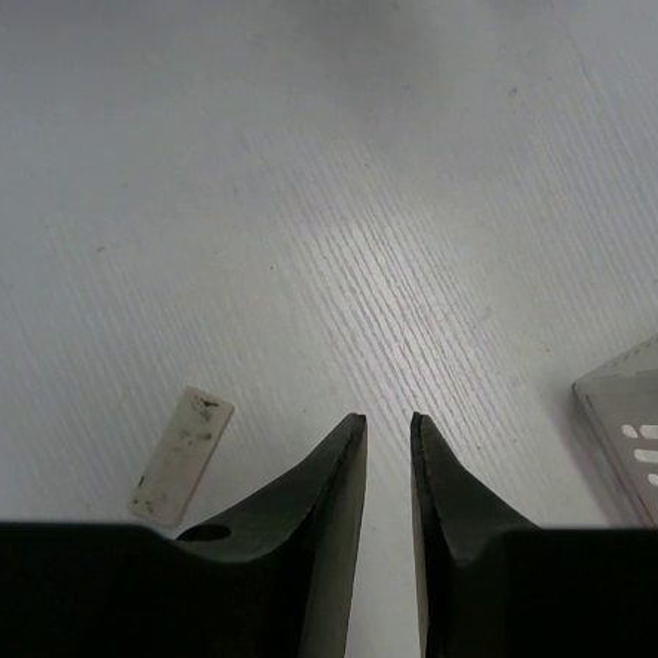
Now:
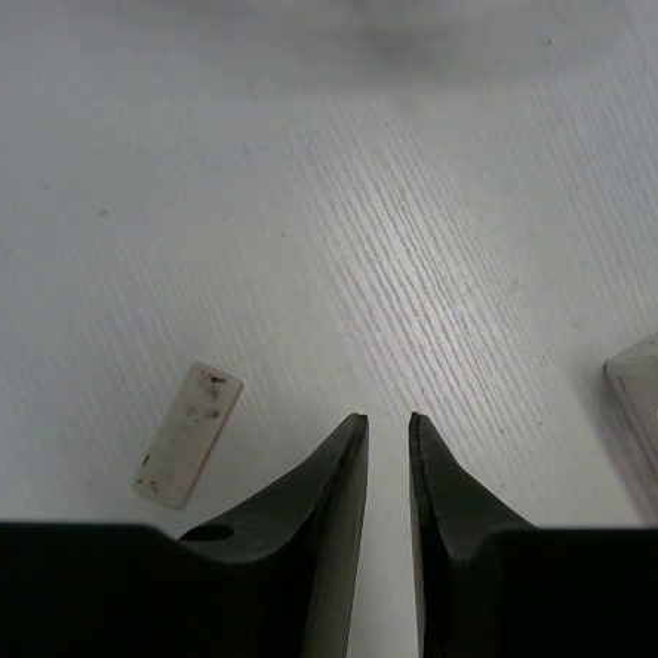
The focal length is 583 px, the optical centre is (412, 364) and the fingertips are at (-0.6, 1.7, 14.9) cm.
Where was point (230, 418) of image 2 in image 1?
[222, 440]
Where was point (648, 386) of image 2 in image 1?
[612, 403]
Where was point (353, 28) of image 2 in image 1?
[334, 79]
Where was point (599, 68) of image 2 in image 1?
[560, 113]
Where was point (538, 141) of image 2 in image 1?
[507, 179]
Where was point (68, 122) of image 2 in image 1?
[68, 166]
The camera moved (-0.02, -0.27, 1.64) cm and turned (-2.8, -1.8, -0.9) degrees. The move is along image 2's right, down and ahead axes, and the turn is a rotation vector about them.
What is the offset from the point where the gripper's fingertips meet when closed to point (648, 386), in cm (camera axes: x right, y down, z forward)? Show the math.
Same point in image 1: (612, 403)
Lens distortion: small
Without the rotation = (612, 403) rotated by (2.8, 1.8, 0.9) degrees = (632, 378)
Disparity in x = 632 - 648 = -16 px
Pixels from centre = 632 - 412 = 220 px
Depth = (focal length · move right - pixels from centre · move ahead) / disparity = (583 · (-0.02) - 220 · 1.64) / (-16) = (-11.66 - 360.8) / (-16) = -372.46 / (-16) = 23.3 cm
Right of the camera = (x - centre x) · depth / focal length = (648 - 412) · 23.3 / 583 = 9.4 cm
Down from the camera = (y - centre y) · depth / focal length = (386 - 364) · 23.3 / 583 = 0.9 cm
From the fingertips = (right, down, depth) - fingertips = (9.4, 0.9, 23.3) - (-0.6, 1.7, 14.9) = (10.0, -0.8, 8.4) cm
Between the fingers? no
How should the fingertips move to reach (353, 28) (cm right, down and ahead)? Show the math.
Same point in image 1: (334, 79)
Lens distortion: small
Without the rotation = (334, 79) rotated by (2.8, 1.8, 0.9) degrees = (356, 43)
Disparity in y = 43 - 28 = 15 px
Pixels from centre = 43 - 364 = -321 px
Depth = (focal length · move down - pixels from centre · move ahead) / disparity = (583 · (-0.27) - (-321) · 1.64) / 15 = (-157.41 - (-526.44)) / 15 = 369.03 / 15 = 24.6 cm
Right of the camera = (x - centre x) · depth / focal length = (353 - 412) · 24.6 / 583 = -2.5 cm
Down from the camera = (y - centre y) · depth / focal length = (28 - 364) · 24.6 / 583 = -14.2 cm
From the fingertips = (right, down, depth) - fingertips = (-2.5, -14.2, 24.6) - (-0.6, 1.7, 14.9) = (-1.9, -15.9, 9.7) cm
Between the fingers? no
